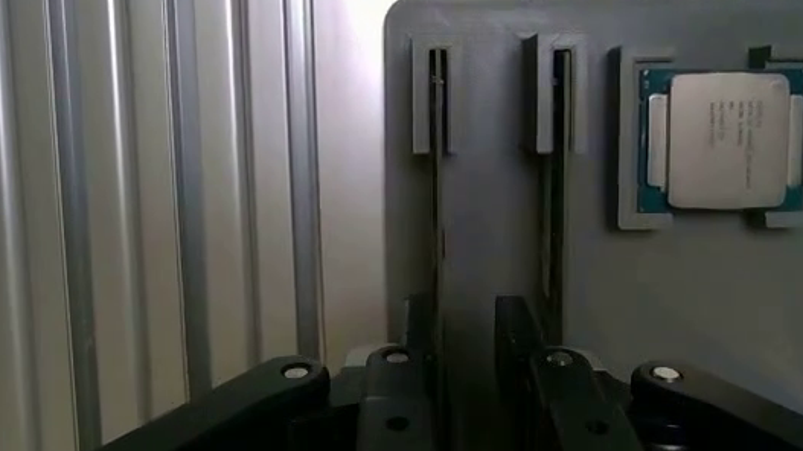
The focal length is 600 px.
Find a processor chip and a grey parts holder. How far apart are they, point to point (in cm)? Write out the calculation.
Processor chip: pixel (727, 139), depth ≈ 18.5 cm
Grey parts holder: pixel (758, 303), depth ≈ 20.1 cm
Difference in the image plane ≈ 5.9 cm
Depth difference = 20.1 - 18.5 = 1.6 cm
Straight-line distance = sqrt(difference in the image plane^2 + depth difference^2) = sqrt(5.9^2 + 1.6^2) = 6.1 cm
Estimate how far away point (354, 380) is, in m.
0.105
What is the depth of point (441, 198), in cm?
19.3
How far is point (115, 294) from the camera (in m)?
0.208
